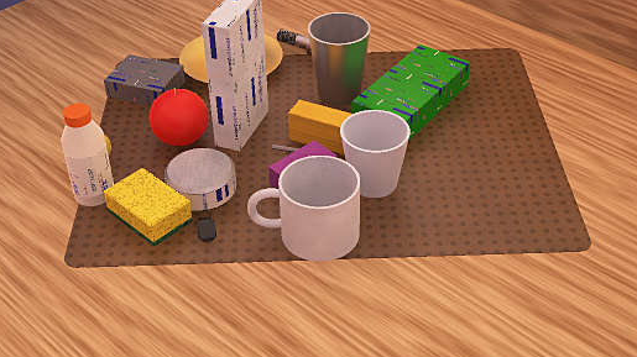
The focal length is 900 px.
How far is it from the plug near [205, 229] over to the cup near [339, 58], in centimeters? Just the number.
29.7
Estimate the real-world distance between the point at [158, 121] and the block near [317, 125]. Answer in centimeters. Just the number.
19.9
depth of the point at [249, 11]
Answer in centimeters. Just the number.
108.4
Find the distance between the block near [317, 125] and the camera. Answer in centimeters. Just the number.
113.9
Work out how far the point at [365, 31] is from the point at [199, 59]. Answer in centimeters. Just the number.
26.4
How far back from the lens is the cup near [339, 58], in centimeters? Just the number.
117.0
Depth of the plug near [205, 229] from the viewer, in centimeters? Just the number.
103.7
